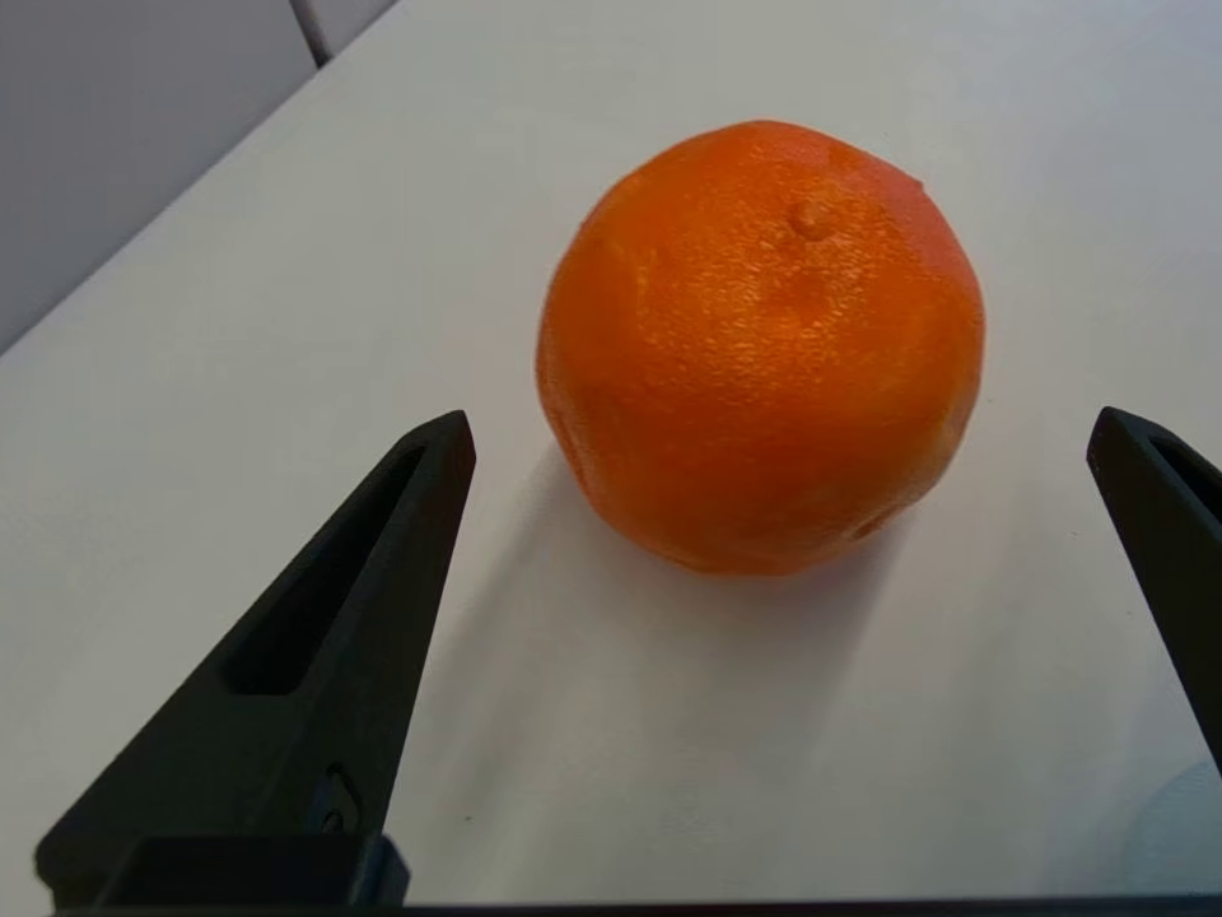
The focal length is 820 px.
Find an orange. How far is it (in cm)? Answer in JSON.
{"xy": [760, 339], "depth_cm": 11.1}
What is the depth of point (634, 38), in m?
0.238
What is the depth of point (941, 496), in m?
0.181
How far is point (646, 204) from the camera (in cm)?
12.1
